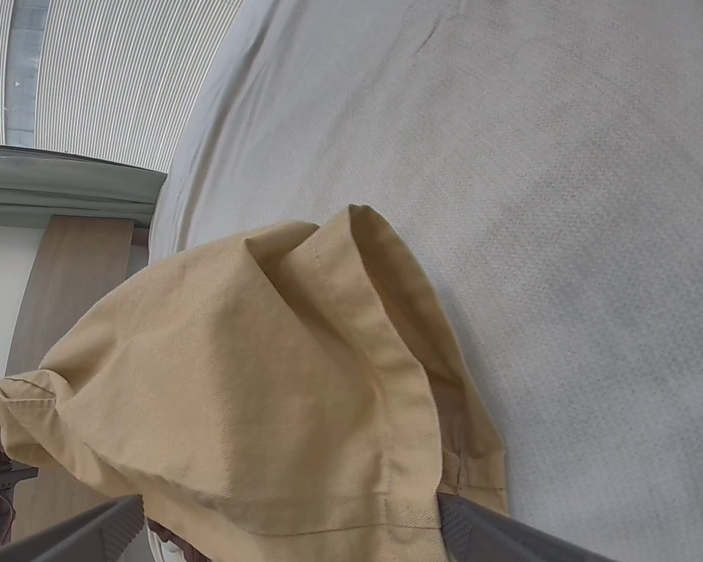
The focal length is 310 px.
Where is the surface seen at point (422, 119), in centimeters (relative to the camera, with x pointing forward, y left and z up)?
(16.6, -4.1, 8.9)

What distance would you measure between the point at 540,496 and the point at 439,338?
0.232ft

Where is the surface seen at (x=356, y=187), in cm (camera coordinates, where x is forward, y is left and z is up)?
(19.9, -0.4, 6.0)

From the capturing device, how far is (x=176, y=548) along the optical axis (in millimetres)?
348

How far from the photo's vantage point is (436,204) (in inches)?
6.00

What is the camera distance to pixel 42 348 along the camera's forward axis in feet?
2.187

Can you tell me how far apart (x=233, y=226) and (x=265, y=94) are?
6.80 inches

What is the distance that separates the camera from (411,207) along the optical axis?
163 millimetres

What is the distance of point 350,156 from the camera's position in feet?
0.684

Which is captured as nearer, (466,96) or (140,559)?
(466,96)

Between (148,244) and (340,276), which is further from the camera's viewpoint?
(148,244)

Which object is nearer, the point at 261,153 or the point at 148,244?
the point at 261,153

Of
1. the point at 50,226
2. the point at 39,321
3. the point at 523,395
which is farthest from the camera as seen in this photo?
the point at 50,226

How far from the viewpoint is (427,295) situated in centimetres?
11.7

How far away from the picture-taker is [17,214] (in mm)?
841

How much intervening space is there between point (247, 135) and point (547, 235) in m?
0.375

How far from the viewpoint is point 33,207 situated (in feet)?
2.811

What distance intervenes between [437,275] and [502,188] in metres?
0.048

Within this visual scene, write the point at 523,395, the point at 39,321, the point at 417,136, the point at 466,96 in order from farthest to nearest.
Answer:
1. the point at 39,321
2. the point at 417,136
3. the point at 466,96
4. the point at 523,395

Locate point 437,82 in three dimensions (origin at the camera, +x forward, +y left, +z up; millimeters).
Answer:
(161, -50, 110)

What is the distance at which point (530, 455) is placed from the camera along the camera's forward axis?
3.78 inches

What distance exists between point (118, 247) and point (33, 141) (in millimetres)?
608

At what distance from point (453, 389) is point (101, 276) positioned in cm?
130.2
